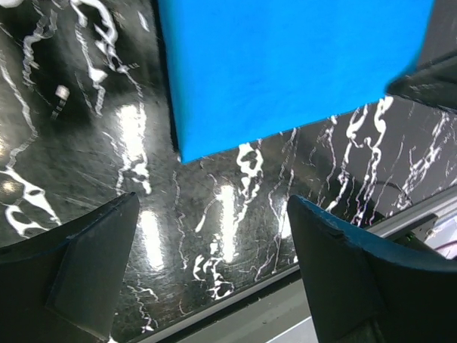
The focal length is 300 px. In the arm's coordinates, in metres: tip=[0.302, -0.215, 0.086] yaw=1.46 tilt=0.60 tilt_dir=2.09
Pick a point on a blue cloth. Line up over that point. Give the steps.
Blue cloth: at (270, 57)
Spot straight below the gripper: (161, 144)
Error right in the image ~ 0.074 m
Error up in the image ~ 0.055 m
Image right, in the arm's axes = (cos(yaw), sin(yaw)) = (cos(1.46), sin(1.46)) = (0.111, 0.994)
Image up, in the arm's axes = (-sin(yaw), cos(yaw)) = (-0.994, 0.111)
Move = error right * image right + error up * image up = 0.074 * (0.111, 0.994) + 0.055 * (-0.994, 0.111) = (-0.046, 0.080) m
New position = tip + move = (0.302, -0.215) + (-0.046, 0.080) = (0.256, -0.135) m
Distance to move = sqrt((-0.046)**2 + 0.080**2) = 0.092 m
Lined up before the move (within 0.02 m)? 0.092 >= 0.02, so no
